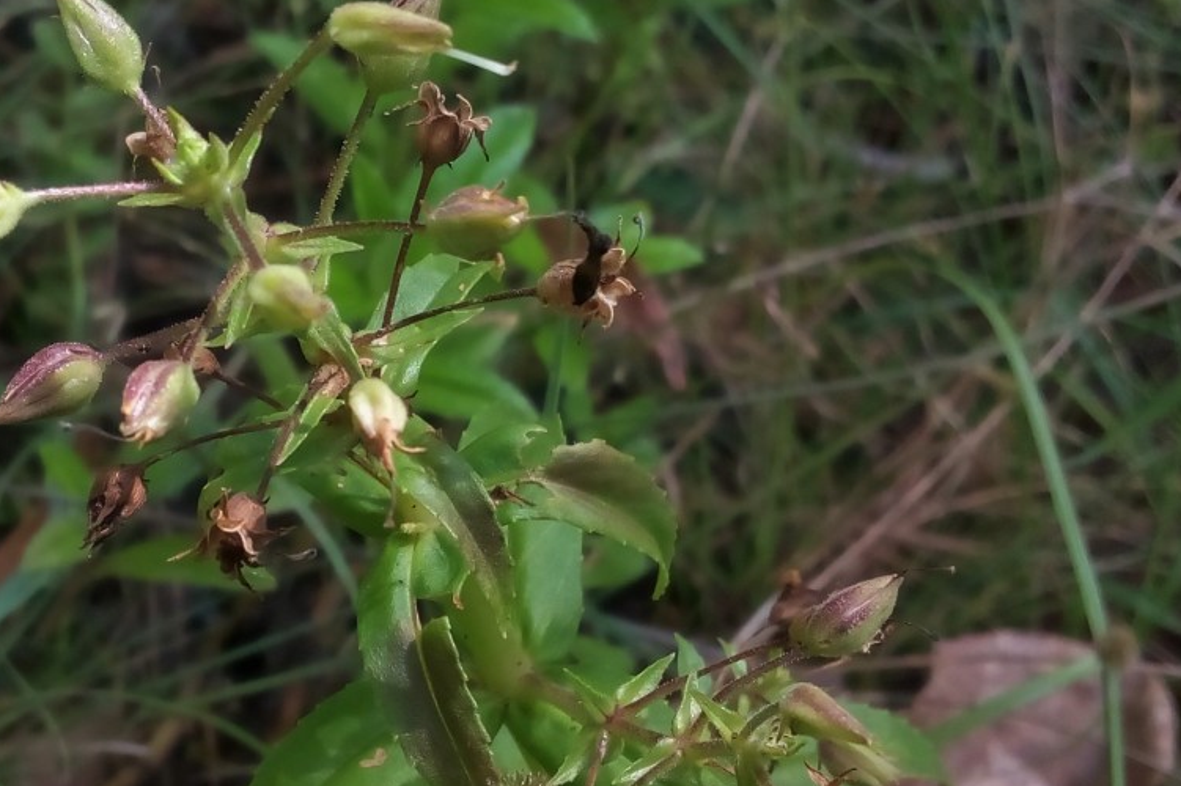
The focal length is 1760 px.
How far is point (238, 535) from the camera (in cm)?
12.7
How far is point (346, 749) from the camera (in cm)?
14.9
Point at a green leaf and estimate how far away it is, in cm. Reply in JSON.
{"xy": [428, 692], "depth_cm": 12.8}
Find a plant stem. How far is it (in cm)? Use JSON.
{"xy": [452, 308], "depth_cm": 13.2}
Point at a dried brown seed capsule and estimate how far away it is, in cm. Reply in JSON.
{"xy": [51, 382], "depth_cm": 12.6}
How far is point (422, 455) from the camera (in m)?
0.129
